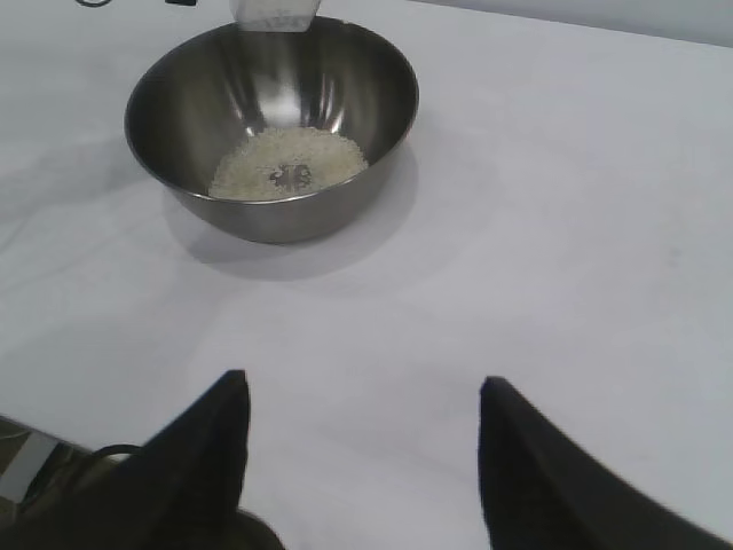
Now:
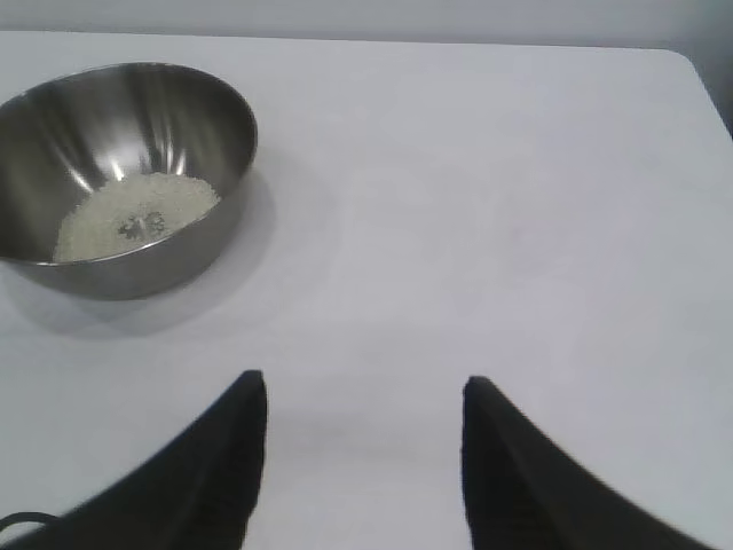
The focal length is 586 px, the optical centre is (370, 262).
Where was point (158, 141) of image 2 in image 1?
[320, 97]
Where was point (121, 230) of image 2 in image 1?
[271, 177]
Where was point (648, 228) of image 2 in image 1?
out of view
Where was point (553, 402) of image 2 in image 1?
[678, 447]
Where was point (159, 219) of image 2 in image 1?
[307, 172]
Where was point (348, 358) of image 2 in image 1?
[463, 347]
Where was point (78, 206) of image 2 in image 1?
[237, 147]
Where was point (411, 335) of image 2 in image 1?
[533, 339]
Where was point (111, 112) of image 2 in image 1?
[283, 62]
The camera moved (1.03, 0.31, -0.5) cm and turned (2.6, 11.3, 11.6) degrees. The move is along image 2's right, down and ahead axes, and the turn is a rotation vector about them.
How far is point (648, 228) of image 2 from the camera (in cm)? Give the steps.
Match in image 1: out of view, so can't triangulate
Estimated depth: about 43.6 cm
